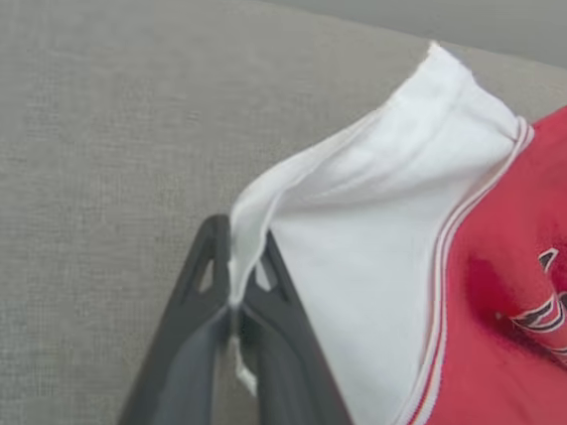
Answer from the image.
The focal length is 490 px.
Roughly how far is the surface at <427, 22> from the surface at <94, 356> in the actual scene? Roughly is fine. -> Best guess: 689 mm.
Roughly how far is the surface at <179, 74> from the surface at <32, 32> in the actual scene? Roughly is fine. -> Best guess: 98 mm.
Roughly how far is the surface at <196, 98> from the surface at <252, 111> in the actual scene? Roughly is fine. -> Best guess: 40 mm.
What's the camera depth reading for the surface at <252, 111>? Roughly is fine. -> Roughly 327 mm.
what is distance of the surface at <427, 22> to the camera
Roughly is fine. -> I'd say 733 mm.
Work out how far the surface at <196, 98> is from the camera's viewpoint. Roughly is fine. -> The surface at <196, 98> sits about 313 mm away.
